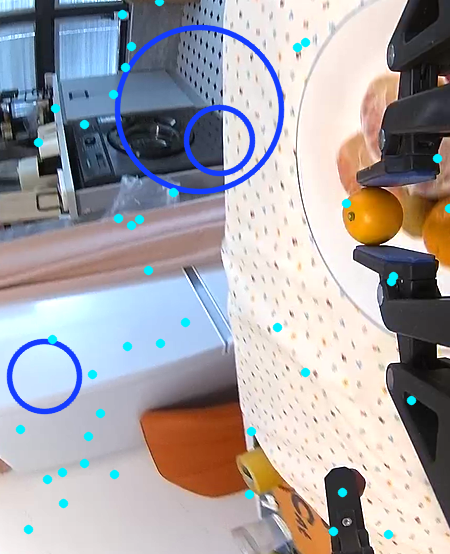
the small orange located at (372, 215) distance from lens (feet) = 0.4
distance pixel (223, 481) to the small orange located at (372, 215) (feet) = 4.5
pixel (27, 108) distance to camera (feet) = 7.4
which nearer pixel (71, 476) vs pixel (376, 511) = pixel (376, 511)
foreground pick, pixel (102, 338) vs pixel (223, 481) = pixel (102, 338)
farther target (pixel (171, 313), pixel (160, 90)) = pixel (160, 90)
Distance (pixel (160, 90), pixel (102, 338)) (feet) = 5.6
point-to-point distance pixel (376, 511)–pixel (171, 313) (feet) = 2.9
